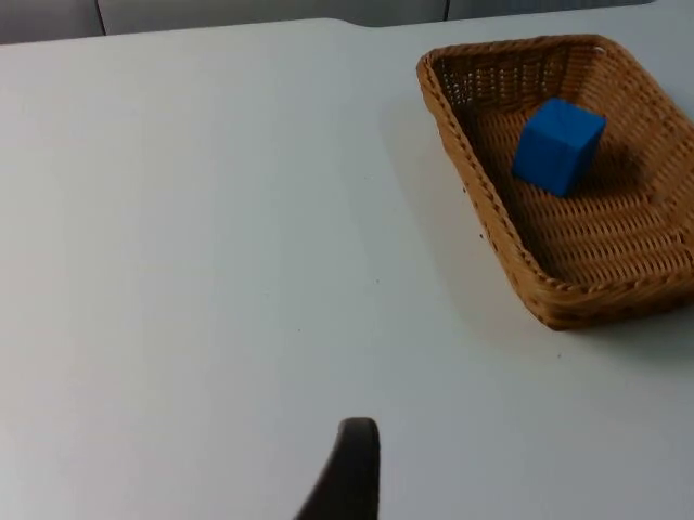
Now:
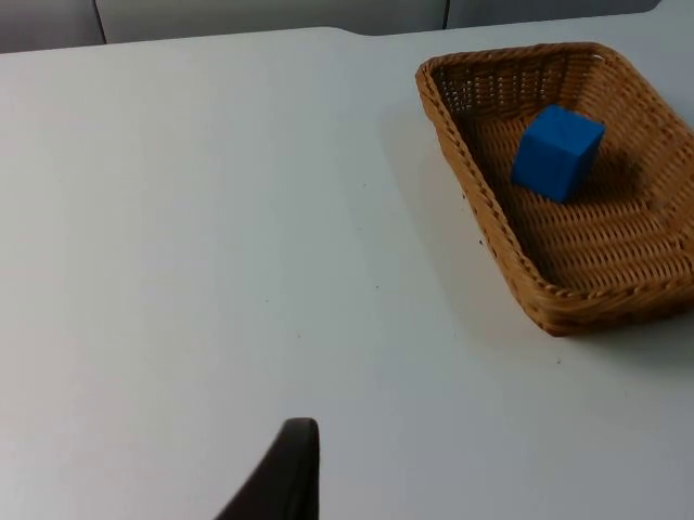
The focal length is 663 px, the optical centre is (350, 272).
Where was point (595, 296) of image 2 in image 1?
[596, 290]
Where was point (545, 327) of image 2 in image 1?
[546, 321]
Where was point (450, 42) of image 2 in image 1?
[451, 34]
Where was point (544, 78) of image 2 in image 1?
[546, 70]
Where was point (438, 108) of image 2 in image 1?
[439, 101]
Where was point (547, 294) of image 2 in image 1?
[547, 287]
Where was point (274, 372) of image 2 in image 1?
[275, 365]
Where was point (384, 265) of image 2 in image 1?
[384, 259]
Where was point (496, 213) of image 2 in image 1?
[496, 207]
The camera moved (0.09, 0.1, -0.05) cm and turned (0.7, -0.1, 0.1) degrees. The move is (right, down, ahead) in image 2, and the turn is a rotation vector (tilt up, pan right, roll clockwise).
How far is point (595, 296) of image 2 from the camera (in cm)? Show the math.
Same point in image 1: (596, 290)
Lens distortion: small
Corrected for the turn = (596, 290) rotated by (-0.7, 0.1, -0.1) degrees = (597, 298)
Parallax in x = 597 - 595 = 2 px, too small to triangulate
Depth by eye ~ 43.0 cm
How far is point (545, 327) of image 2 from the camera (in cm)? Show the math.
Same point in image 1: (546, 321)
Lens distortion: small
Corrected for the turn = (546, 321) rotated by (-0.7, 0.1, -0.1) degrees = (548, 329)
Parallax in x = 548 - 545 = 3 px, too small to triangulate
Depth by eye ~ 48.3 cm
